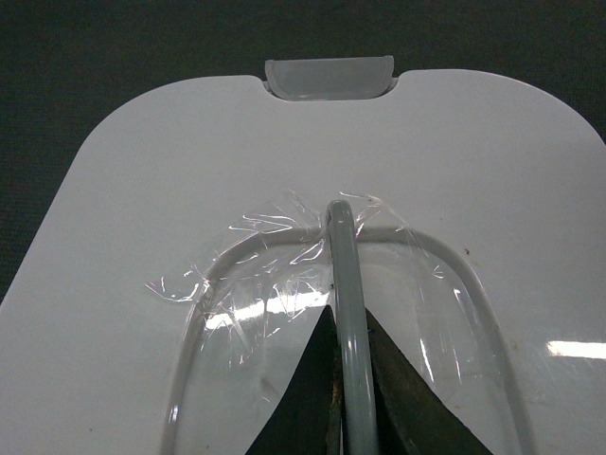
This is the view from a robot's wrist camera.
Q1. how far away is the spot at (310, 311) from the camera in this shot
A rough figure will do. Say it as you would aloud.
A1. twelve centimetres

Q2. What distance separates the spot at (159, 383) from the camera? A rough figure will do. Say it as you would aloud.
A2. eleven centimetres

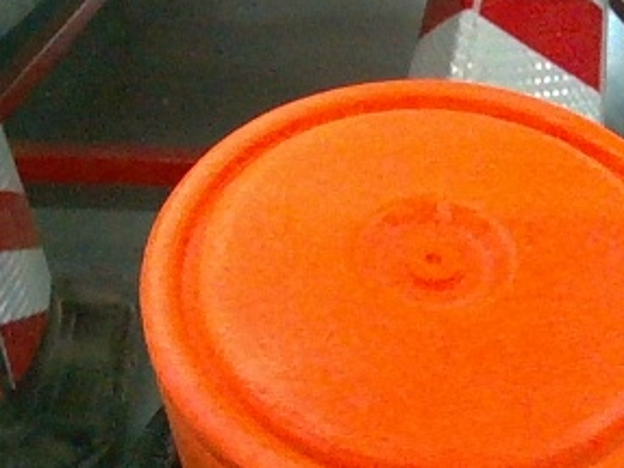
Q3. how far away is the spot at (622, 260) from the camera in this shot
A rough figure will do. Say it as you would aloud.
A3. seven centimetres

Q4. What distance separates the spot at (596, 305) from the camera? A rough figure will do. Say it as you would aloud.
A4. six centimetres

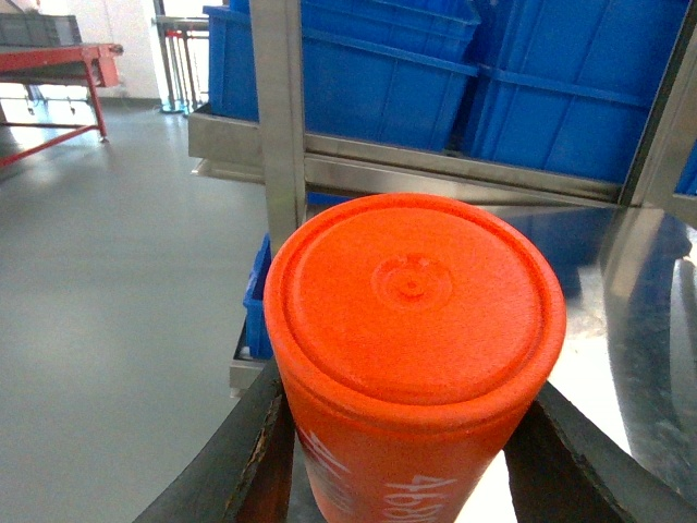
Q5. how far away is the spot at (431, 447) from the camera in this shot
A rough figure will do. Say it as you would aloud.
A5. six centimetres

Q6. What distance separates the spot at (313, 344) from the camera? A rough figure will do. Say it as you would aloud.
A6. seven centimetres

